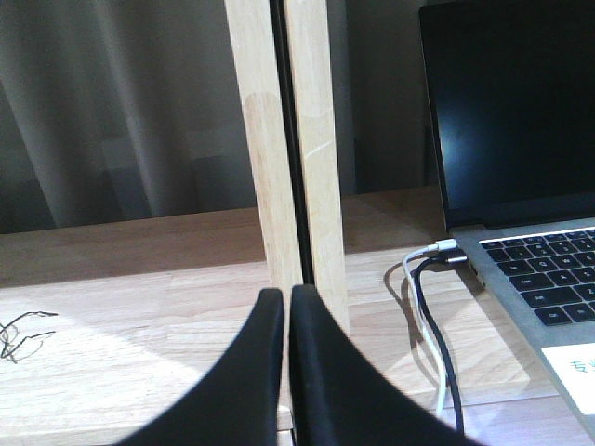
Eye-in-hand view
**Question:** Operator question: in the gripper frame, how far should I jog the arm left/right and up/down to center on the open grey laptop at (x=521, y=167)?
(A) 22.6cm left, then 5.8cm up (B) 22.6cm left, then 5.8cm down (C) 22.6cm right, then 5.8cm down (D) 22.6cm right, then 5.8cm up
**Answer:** C

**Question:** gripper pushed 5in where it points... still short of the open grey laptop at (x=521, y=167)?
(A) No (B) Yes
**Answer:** B

